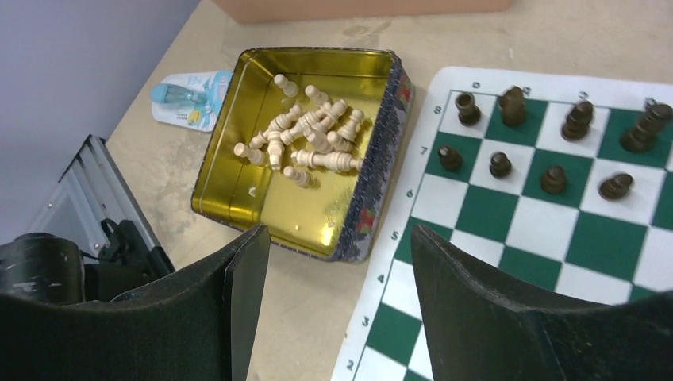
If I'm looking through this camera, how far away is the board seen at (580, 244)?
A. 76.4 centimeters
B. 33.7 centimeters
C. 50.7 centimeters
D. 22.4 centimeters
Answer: D
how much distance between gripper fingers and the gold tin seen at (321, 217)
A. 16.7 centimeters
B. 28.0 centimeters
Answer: A
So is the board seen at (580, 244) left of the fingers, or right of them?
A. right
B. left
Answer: A
